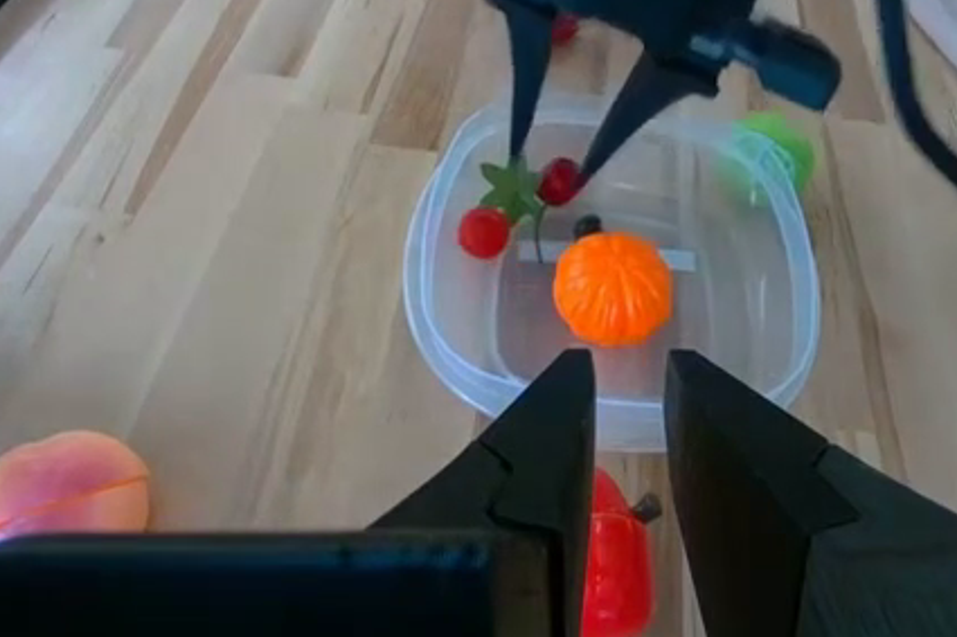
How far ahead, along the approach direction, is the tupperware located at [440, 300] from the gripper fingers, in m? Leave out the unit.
0.212

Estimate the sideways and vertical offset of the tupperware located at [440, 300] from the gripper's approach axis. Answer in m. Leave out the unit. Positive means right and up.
[-0.073, -0.076]

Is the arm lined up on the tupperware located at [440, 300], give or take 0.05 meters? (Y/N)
N.

